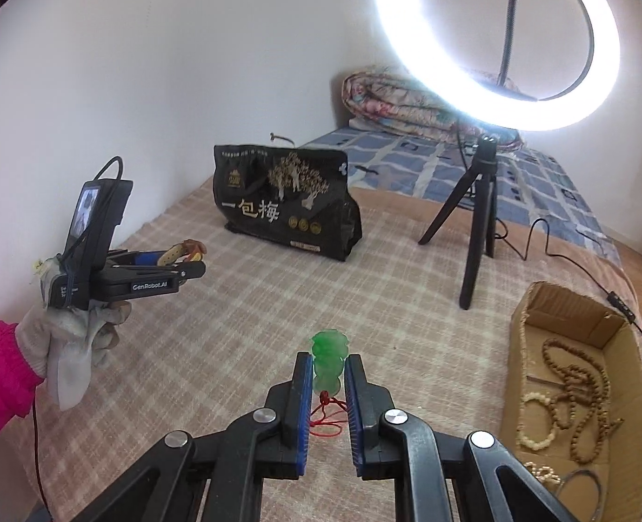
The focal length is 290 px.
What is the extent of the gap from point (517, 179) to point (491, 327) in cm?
66.7

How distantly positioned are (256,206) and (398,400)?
0.330m

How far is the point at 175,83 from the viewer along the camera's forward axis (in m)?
0.476

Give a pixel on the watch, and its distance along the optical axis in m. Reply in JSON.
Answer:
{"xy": [182, 249], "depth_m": 0.309}

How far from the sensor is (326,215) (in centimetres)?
36.4

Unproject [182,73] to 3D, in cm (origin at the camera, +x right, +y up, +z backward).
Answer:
(-30.2, 42.2, -47.9)

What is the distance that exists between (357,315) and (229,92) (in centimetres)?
64.2

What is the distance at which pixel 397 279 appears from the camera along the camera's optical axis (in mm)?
358

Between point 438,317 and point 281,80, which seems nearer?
point 438,317

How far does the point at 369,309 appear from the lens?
0.319 meters

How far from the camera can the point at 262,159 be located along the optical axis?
0.379 meters

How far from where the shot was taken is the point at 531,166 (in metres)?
0.853

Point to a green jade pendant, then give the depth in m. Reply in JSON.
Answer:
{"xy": [329, 358], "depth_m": 0.117}

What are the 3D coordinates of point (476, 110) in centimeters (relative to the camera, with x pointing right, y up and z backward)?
(15.6, 15.7, -23.2)

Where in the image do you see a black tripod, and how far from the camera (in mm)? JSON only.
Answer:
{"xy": [475, 223], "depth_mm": 299}

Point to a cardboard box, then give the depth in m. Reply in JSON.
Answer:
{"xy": [568, 316], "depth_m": 0.239}

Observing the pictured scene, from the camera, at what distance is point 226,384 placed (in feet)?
0.825

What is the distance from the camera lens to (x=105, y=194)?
0.181m

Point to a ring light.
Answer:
(498, 42)

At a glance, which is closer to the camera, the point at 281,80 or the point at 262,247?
the point at 262,247

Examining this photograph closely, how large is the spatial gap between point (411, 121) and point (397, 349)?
98.1 cm

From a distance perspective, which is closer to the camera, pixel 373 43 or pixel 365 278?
pixel 365 278
